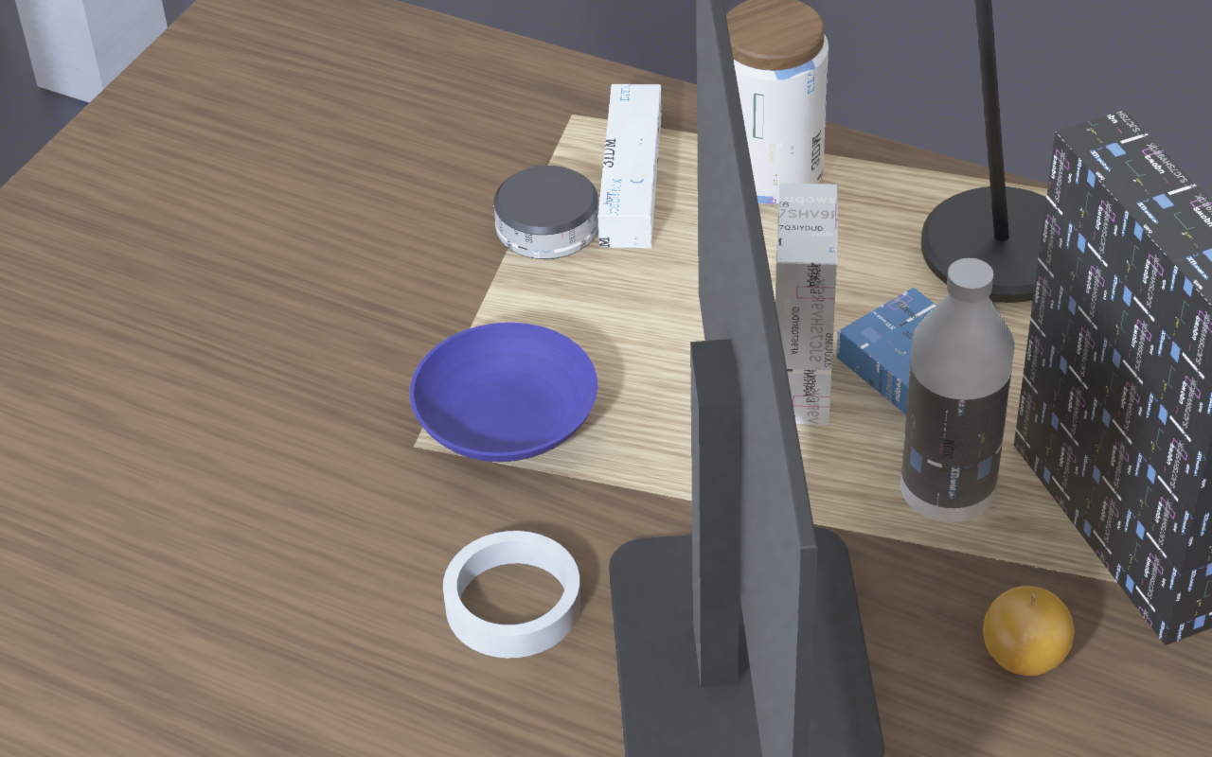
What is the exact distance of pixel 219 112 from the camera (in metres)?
2.03

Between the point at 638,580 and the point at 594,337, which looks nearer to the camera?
the point at 638,580

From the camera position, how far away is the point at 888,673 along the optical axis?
1.57 metres

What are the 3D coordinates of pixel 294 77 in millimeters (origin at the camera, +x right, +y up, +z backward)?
(-277, 268, -2061)

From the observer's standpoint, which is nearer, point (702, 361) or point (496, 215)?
point (702, 361)

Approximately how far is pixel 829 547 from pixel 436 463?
0.30 m

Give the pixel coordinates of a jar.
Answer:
(781, 90)

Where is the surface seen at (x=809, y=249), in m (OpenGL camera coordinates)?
(0.143, 0.091, -1.632)

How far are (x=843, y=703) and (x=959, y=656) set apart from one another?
3.74 inches

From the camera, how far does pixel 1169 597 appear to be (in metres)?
1.55

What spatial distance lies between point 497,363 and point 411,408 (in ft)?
0.25

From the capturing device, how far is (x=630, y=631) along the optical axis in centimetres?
159.1

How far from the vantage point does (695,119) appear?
6.561ft

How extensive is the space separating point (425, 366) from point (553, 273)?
6.55 inches

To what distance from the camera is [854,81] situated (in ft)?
10.41

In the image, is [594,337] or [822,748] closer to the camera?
[822,748]

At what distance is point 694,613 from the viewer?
1.57 meters

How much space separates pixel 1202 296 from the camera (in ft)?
4.56
